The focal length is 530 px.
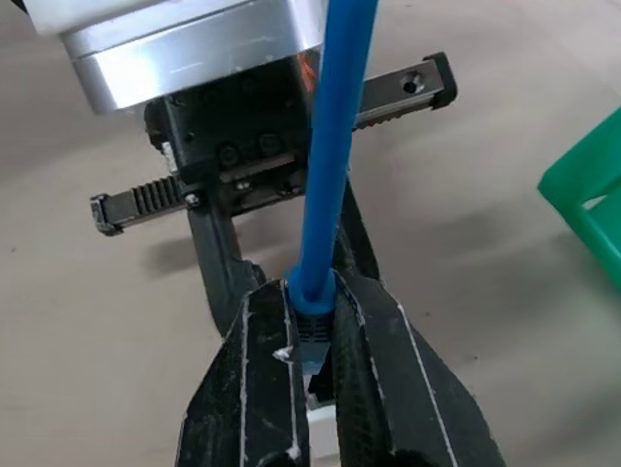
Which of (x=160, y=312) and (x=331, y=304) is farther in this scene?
(x=160, y=312)

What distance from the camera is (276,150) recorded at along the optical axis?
124mm

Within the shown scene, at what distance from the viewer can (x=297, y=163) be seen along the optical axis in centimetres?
13.4

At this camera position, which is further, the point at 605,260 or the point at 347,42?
the point at 605,260

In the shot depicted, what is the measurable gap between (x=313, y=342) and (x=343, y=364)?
15 millimetres

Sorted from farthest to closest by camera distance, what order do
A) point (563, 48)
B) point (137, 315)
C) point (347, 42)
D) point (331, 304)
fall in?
point (563, 48), point (137, 315), point (331, 304), point (347, 42)

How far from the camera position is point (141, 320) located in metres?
0.165

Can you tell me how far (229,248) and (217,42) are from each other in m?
0.053

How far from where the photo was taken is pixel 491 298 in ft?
0.552

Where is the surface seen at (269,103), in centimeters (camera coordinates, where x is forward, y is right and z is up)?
(12.3, -1.0, 3.1)

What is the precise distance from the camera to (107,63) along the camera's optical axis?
0.291ft

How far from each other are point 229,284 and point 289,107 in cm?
4.4

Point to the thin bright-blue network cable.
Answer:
[343,102]

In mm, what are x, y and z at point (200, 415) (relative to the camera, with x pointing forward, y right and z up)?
(64, -14, -22)

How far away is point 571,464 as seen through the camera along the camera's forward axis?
14.1 centimetres

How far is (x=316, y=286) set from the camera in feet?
0.283

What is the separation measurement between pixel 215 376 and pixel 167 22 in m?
0.059

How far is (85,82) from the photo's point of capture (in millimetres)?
92
